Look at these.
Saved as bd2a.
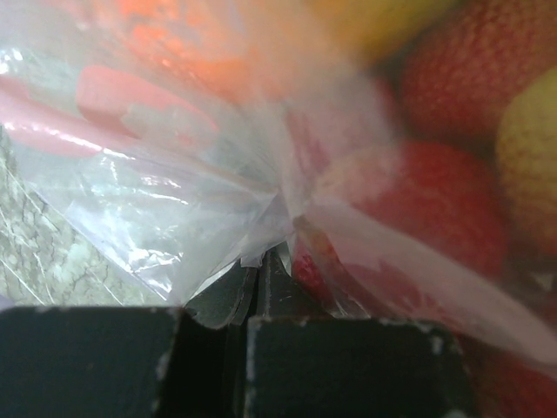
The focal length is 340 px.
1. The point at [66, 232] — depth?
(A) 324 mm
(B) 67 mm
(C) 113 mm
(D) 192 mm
D
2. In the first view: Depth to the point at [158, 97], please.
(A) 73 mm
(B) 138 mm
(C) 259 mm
B
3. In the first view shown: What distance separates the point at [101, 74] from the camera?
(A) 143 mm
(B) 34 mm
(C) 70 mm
A
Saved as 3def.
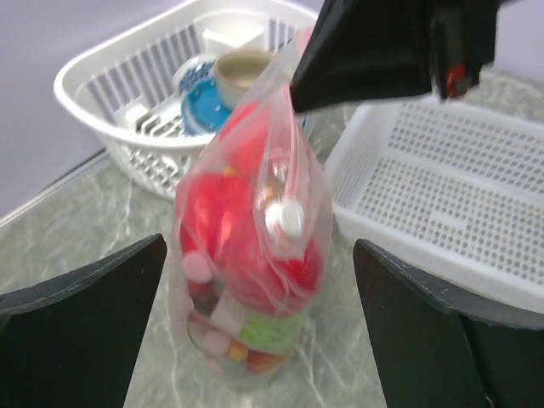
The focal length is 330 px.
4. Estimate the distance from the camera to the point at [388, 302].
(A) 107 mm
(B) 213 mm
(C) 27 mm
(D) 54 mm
A
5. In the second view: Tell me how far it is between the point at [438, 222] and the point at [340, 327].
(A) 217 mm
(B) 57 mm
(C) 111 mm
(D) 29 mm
A
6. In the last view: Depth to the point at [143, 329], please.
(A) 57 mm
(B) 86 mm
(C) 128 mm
C
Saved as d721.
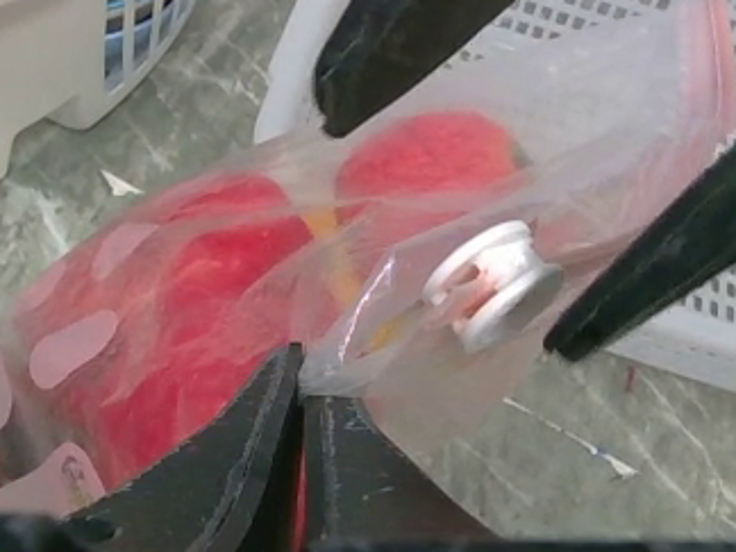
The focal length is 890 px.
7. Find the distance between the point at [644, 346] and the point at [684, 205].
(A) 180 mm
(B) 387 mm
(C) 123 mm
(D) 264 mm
B
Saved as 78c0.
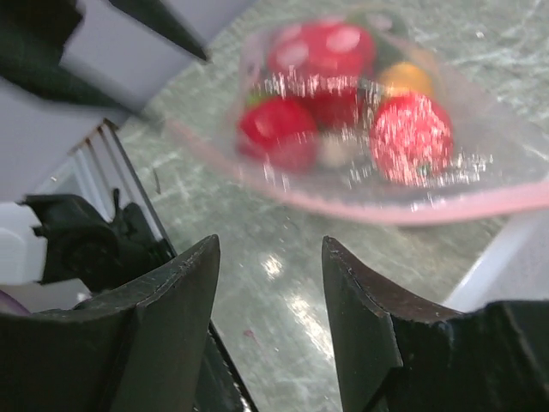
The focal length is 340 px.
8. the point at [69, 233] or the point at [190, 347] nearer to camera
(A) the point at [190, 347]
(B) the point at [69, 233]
A
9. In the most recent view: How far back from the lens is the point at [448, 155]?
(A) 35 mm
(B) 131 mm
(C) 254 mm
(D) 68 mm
C
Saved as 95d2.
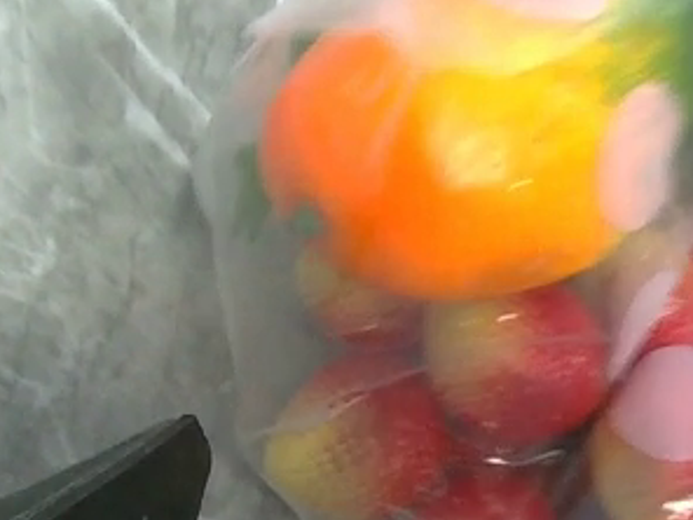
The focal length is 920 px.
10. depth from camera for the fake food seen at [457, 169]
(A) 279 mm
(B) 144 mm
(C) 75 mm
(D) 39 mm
B
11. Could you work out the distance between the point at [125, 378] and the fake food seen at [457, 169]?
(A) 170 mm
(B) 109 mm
B
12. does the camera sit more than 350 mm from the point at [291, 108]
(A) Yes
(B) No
B
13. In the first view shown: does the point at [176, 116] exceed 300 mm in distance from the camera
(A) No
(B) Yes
A
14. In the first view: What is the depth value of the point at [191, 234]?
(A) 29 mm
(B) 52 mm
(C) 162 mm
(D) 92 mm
C
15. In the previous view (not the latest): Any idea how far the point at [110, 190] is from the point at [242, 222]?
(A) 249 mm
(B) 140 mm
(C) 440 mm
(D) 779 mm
A
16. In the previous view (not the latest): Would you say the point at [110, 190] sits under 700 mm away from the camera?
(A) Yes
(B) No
A
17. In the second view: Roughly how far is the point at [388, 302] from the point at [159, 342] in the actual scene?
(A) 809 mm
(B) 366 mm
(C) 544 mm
B
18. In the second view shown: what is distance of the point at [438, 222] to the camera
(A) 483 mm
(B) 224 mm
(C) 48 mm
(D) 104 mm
A
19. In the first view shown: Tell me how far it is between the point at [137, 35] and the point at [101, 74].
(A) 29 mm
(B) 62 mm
A
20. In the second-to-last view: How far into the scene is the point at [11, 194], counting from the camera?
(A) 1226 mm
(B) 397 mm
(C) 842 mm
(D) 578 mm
D
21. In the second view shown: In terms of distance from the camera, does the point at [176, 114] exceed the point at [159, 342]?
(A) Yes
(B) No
A
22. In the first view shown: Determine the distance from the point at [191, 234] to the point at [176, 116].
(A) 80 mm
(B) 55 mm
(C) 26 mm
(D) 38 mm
B
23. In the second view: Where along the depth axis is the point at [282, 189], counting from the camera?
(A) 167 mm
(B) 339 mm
A
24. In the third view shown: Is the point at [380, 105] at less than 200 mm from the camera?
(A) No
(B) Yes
B
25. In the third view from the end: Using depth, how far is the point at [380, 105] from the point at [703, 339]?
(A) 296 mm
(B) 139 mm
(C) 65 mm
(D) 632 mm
A
